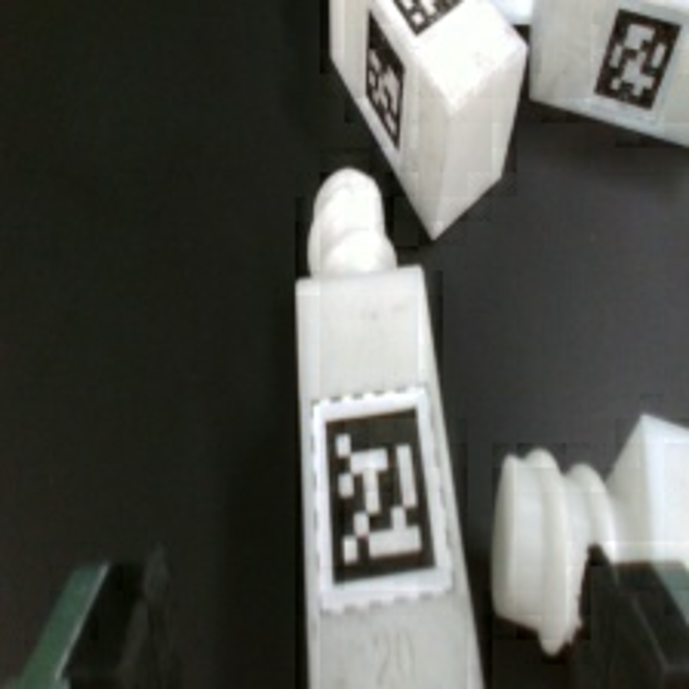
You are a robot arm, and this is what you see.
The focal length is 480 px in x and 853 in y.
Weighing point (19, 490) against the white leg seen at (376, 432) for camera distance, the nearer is the white leg seen at (376, 432).
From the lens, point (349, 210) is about 128 millimeters away.
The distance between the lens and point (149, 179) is 163 millimeters.
